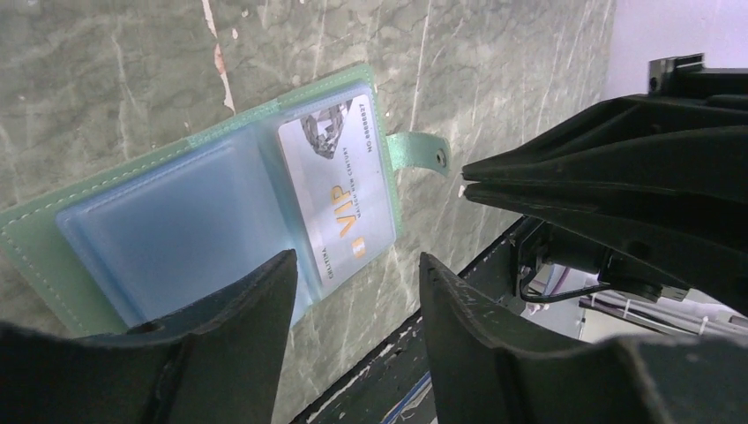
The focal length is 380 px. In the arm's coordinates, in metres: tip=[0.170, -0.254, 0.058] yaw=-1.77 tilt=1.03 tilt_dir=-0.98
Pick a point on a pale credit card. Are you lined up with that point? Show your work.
Pale credit card: pixel (328, 140)
Going straight down, the gripper lands at: (294, 239)
Gap right in the picture: about 0.019 m
Gap up in the picture: about 0.044 m
Picture right, in the arm's axes = (cos(yaw), sin(yaw)) = (cos(-1.77), sin(-1.77)) = (-0.198, -0.980)
Picture up, in the arm's axes = (-sin(yaw), cos(yaw)) = (0.980, -0.198)
Move = gap right * picture right + gap up * picture up = 0.019 * (-0.198, -0.980) + 0.044 * (0.980, -0.198) = (0.039, -0.027) m
Goal = tip + move = (0.170, -0.254) + (0.039, -0.027) = (0.209, -0.281) m
Length of the move = sqrt(0.039^2 + (-0.027)^2) = 0.047 m
Lined up (within 0.02 m)? 0.047 >= 0.02, so no
